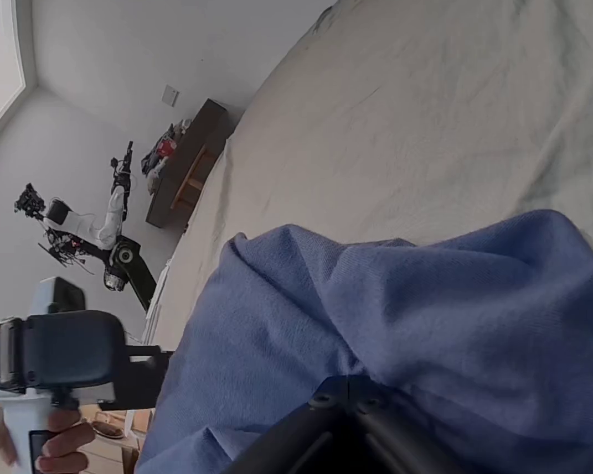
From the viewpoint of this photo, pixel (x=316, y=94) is 0.461 meters away.
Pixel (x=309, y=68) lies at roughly 0.655 meters from the camera.
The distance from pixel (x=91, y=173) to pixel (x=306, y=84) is 2.354 meters.
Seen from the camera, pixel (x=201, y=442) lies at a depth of 0.122 meters.
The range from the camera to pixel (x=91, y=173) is 2.201 meters.
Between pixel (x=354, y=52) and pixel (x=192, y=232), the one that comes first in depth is pixel (x=354, y=52).
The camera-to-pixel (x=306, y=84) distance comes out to 0.569 meters.
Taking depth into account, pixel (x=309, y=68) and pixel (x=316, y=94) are 0.253 meters apart.
